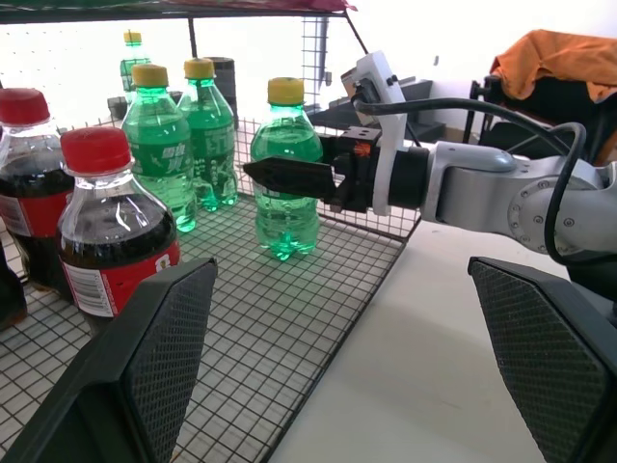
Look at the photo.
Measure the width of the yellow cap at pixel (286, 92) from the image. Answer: Close to 2.6 cm.
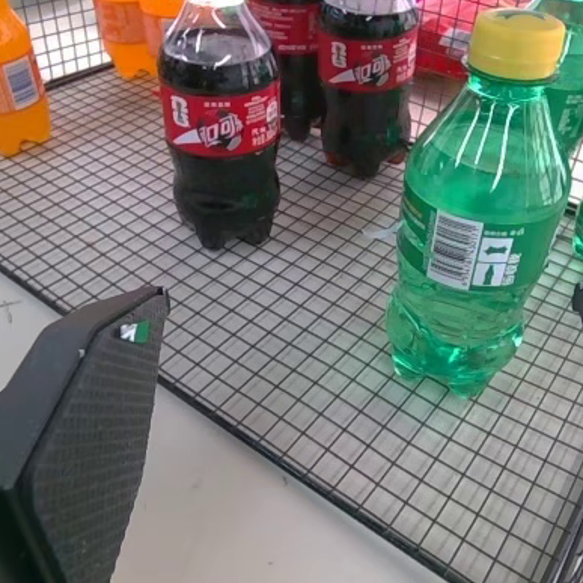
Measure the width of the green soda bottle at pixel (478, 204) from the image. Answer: Close to 6.0 cm.
